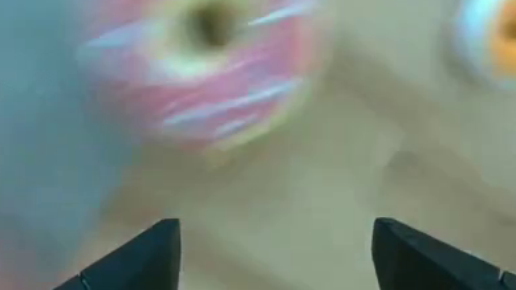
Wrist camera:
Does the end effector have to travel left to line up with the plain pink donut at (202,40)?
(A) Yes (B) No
A
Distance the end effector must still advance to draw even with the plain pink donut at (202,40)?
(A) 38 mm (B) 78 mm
B
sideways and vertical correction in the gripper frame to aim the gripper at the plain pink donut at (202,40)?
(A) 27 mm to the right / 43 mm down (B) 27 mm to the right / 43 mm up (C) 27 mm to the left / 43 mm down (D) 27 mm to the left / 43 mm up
D
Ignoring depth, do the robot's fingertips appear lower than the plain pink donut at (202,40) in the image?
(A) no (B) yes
B
